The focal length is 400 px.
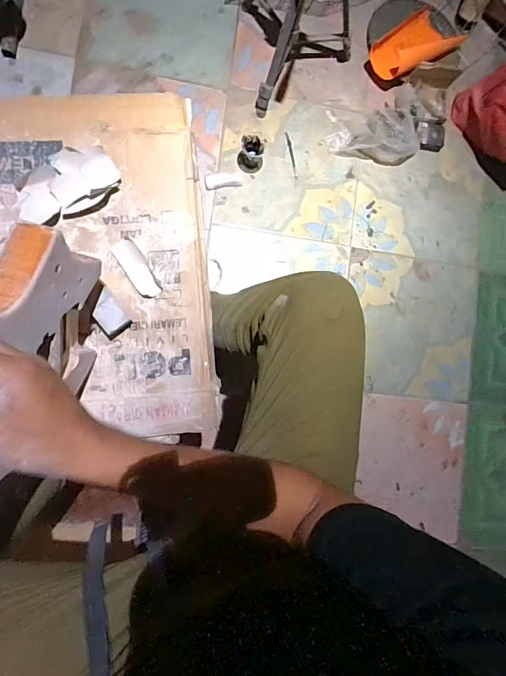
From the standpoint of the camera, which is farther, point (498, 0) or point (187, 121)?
point (498, 0)

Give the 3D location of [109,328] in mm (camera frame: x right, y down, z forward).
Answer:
(-208, -15, 581)

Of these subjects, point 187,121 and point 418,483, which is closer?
point 187,121

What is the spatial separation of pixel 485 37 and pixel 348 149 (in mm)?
521

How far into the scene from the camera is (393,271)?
1.11m

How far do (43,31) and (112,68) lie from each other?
0.19m

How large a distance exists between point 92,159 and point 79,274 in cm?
22.4

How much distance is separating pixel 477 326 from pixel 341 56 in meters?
0.87

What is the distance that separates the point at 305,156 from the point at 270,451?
35.17 inches

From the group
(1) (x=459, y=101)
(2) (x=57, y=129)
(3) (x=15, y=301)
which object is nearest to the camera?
(3) (x=15, y=301)

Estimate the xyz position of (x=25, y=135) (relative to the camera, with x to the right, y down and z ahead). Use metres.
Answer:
(-0.339, -0.302, 0.593)

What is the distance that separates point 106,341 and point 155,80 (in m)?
0.82

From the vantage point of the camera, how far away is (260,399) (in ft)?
1.73

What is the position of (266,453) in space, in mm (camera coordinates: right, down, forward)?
(18, 148, 513)

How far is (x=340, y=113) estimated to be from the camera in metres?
1.13

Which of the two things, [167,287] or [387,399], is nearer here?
[167,287]

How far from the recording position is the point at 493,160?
1073mm

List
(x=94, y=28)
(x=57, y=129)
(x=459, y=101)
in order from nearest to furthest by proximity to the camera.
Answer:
(x=57, y=129) < (x=94, y=28) < (x=459, y=101)

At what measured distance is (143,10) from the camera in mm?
1055

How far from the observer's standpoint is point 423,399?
3.662 feet

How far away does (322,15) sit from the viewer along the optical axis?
1099 mm

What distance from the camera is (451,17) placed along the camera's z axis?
3.751ft

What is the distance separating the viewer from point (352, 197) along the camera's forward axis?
111.5 centimetres
